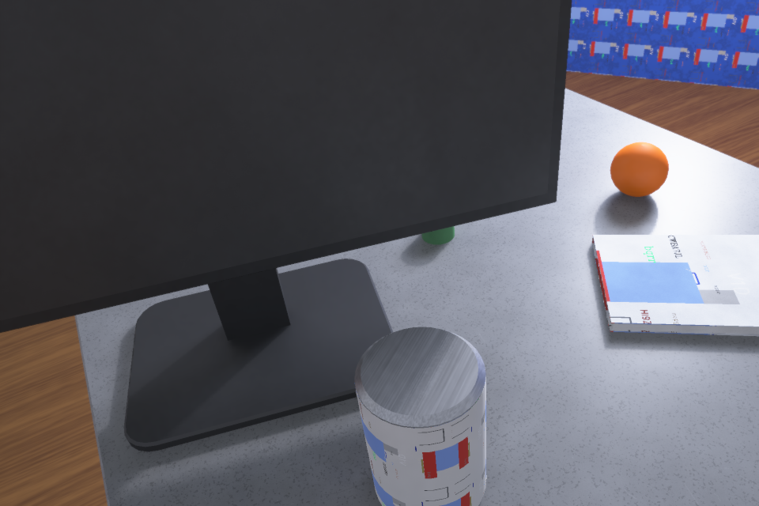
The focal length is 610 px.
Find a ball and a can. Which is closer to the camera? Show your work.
Ball: at (639, 169), depth: about 61.2 cm
Can: at (424, 417), depth: about 31.4 cm
Comparison: 31.4 < 61.2
Closer: can
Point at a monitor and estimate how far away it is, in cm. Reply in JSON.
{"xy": [257, 176], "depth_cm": 43.2}
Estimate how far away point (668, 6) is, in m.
2.727
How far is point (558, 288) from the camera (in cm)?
54.5
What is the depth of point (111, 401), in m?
0.494
